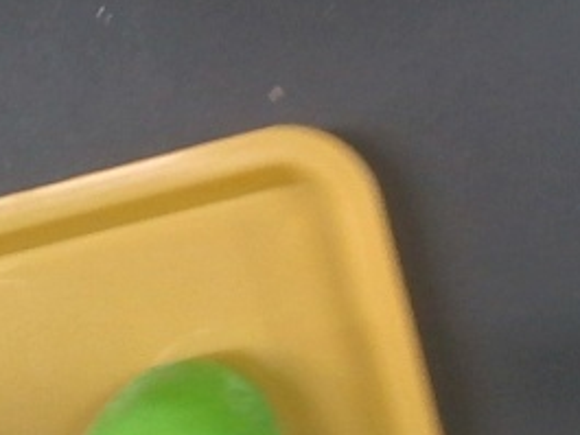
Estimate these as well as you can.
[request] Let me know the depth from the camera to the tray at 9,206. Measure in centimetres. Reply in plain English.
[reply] Somewhere near 34.3 centimeters.
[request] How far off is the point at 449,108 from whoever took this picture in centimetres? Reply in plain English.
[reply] It's roughly 34.1 centimeters from the lens.
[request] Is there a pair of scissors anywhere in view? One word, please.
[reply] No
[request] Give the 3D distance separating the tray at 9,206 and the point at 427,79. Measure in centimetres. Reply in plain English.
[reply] Roughly 17.6 centimeters.
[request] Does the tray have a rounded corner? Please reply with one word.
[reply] Yes
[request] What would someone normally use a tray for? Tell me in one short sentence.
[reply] A tray is normally used for holding or carrying things.
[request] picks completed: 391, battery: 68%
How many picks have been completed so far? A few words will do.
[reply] 391 picks
